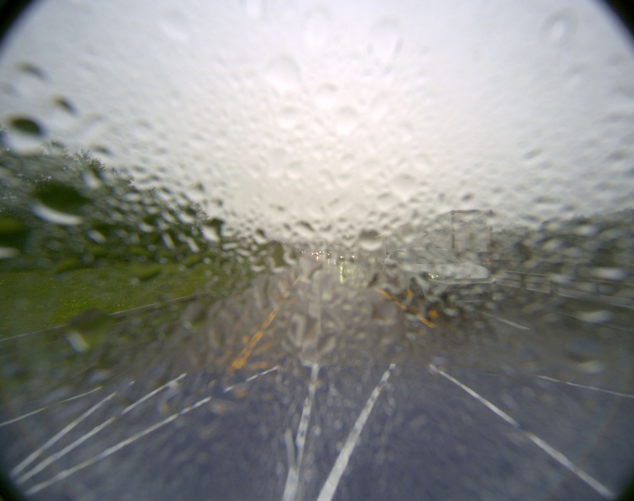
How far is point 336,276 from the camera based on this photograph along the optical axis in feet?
46.1

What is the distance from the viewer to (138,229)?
2462cm

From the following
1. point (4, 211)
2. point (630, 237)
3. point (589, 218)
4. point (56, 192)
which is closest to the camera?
point (4, 211)

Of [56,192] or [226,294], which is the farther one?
[56,192]

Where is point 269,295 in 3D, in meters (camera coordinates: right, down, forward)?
(-1.87, 1.63, 8.61)

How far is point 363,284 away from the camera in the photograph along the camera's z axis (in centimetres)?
1064

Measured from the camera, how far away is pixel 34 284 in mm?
11074

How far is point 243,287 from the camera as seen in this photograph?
10.4m

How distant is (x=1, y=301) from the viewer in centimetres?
764

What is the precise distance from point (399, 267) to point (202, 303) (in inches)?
253

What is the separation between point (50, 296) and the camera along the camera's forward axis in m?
8.69

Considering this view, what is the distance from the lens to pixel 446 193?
44.9 ft

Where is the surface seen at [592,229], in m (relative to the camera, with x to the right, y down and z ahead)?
(37.57, -3.27, 30.47)

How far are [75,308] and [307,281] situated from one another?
8869 millimetres

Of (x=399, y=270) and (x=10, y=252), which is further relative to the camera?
(x=10, y=252)

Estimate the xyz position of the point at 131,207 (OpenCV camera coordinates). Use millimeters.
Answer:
(-21568, -5295, 25657)

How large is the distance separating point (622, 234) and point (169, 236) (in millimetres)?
56932

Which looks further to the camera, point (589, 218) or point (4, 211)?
point (589, 218)

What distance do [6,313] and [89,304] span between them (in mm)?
1743

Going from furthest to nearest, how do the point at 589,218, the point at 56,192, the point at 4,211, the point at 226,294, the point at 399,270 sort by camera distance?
the point at 589,218, the point at 56,192, the point at 4,211, the point at 226,294, the point at 399,270

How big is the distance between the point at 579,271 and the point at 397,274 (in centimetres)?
1063

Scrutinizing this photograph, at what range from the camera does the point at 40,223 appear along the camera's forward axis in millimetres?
19350

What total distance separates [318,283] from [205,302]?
585cm
